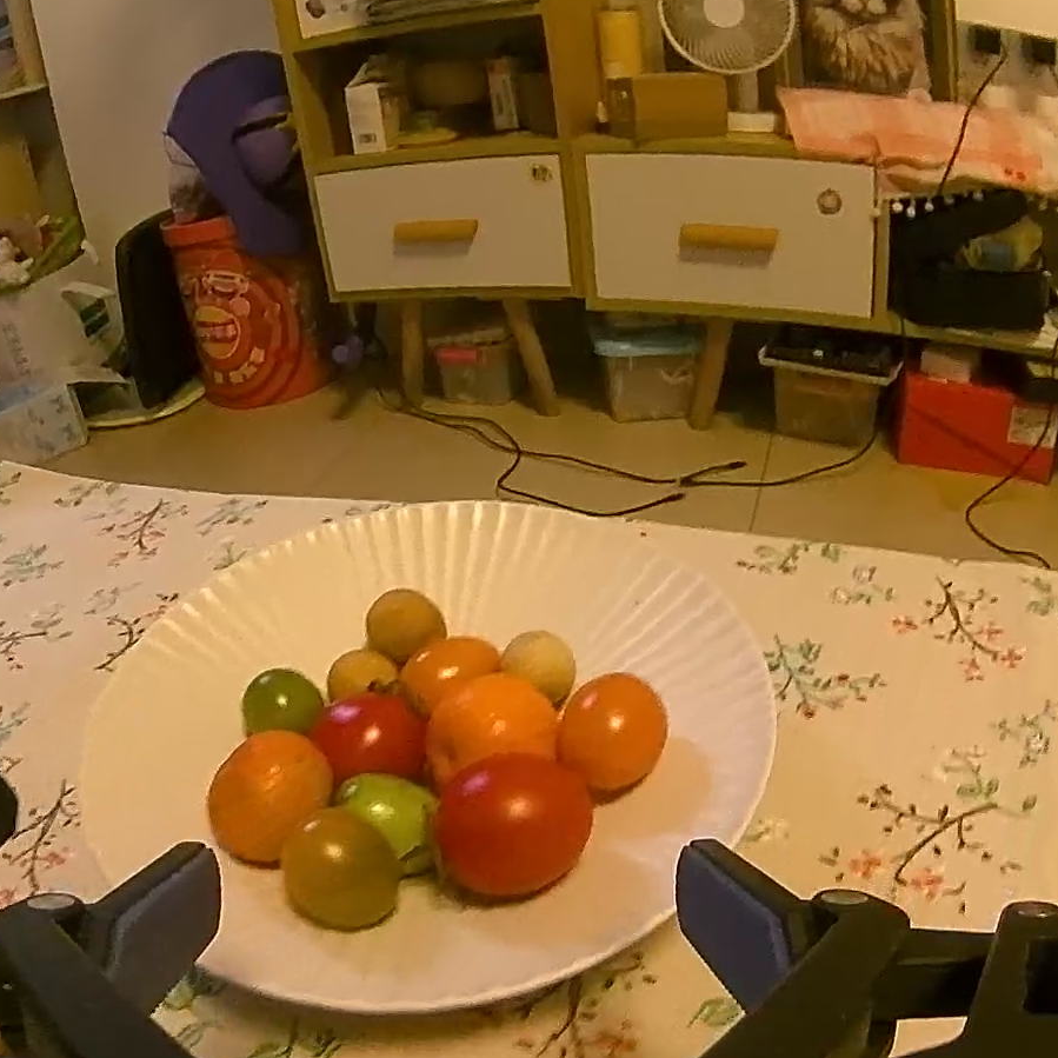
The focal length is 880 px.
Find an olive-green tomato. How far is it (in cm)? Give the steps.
Location: (280, 703)
Edges: (241, 702), (322, 700)
Apparent size = √((322 - 241)² + (702 - 700)²) = 81 px
Actual size ≈ 2.7 cm
Distance = focal length × actual size / apparent size = 880 × 2.7 / 81 = 29.3 cm
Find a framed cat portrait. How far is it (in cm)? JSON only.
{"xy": [863, 12], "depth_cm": 85.1}
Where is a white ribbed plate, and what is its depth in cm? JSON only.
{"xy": [503, 570], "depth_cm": 32.0}
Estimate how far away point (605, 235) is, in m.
1.00
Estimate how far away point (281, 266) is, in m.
1.30
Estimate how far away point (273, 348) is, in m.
1.37
